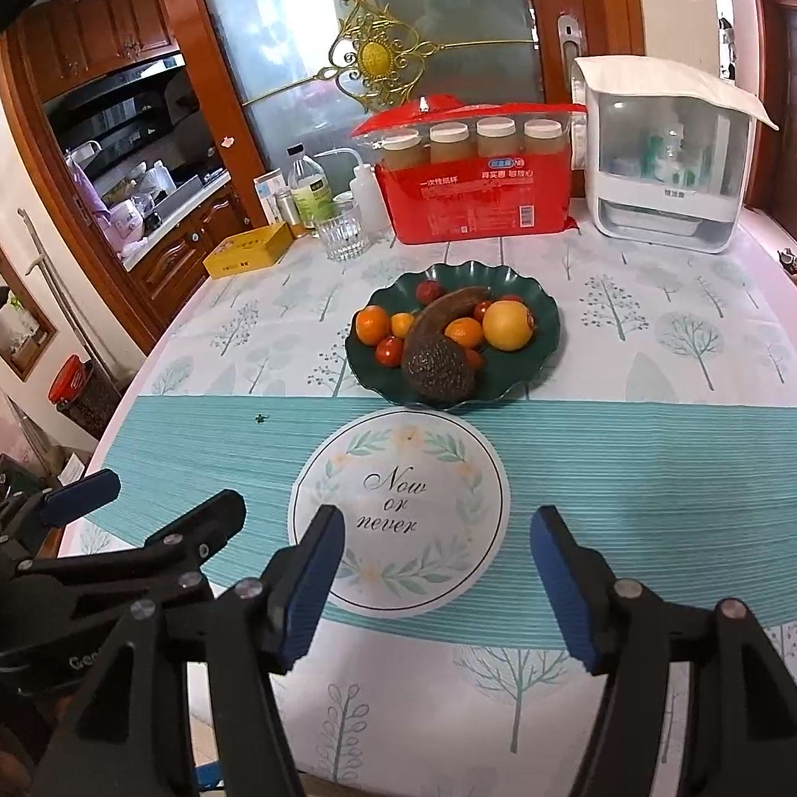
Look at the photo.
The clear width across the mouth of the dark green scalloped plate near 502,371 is 22.5 centimeters.
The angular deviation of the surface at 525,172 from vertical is 5°.
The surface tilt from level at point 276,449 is 0°.
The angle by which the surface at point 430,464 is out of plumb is 89°.
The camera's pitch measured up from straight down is 41°.
